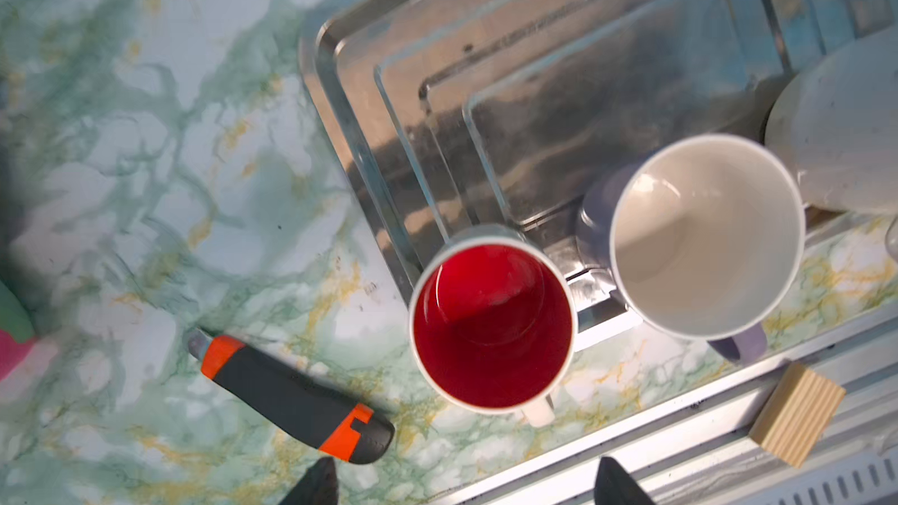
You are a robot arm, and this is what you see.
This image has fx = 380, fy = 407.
**Question:** If objects are stored in an array ordered by image column, with index 0 at the left, which gets index 0: the red-inside cup at 493,327 or the cream cup at 858,139?
**Answer:** The red-inside cup

**Question:** Drawing a vertical divider line midway between the red-inside cup at 493,327 and the cream cup at 858,139, which side of it is the red-inside cup at 493,327 on, left or right?
**Answer:** Left

**Question:** Suppose the picture is drawn on a screen starting at its bottom row. Which shows up first, the red-inside cup at 493,327 or the lavender cup at 706,236?
**Answer:** The red-inside cup

**Question:** Would it be incorrect to say the cream cup at 858,139 sits farther from the lens than the red-inside cup at 493,327?
**Answer:** Yes

**Question:** Should a planner that only sees the left half of the picture be able to grasp the lavender cup at 706,236?
**Answer:** No

